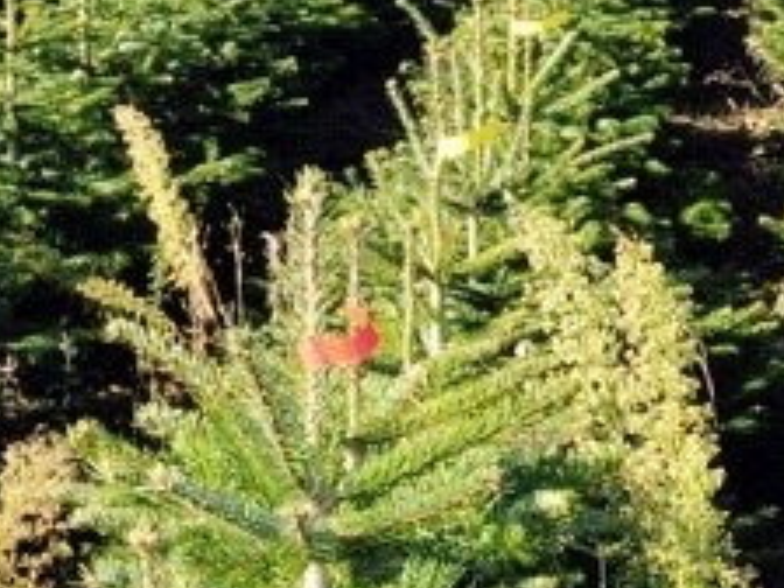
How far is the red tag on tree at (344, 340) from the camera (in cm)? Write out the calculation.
Opposite edges: (304, 344), (380, 344)
Actual size: about 10.0 cm
Size in pixels = 380 - 304 = 76 px
Focal length: about 2110 px
Depth = focal length * actual size / size in pixels = 2110 * 10.0 / 76 = 277.6 cm
